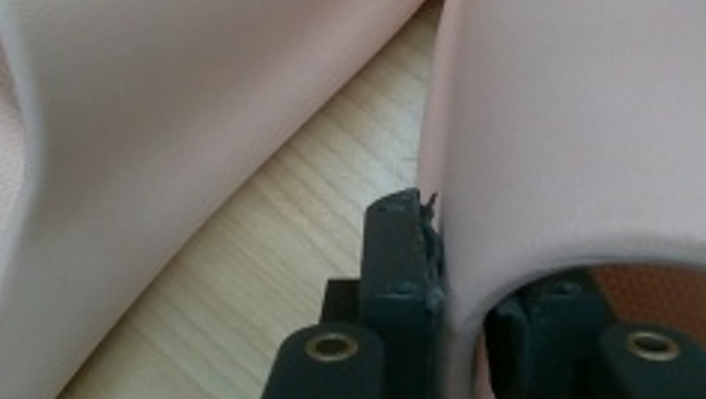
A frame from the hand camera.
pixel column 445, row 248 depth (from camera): 8.7 centimetres
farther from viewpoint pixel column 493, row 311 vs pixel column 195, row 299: pixel column 195, row 299
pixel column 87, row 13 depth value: 9.7 centimetres
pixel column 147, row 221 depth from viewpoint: 13.1 centimetres
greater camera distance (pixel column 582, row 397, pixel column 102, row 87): pixel column 102, row 87
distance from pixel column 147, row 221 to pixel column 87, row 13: 4.7 centimetres
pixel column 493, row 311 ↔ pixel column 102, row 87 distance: 6.9 centimetres
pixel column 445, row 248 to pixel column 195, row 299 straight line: 7.9 centimetres
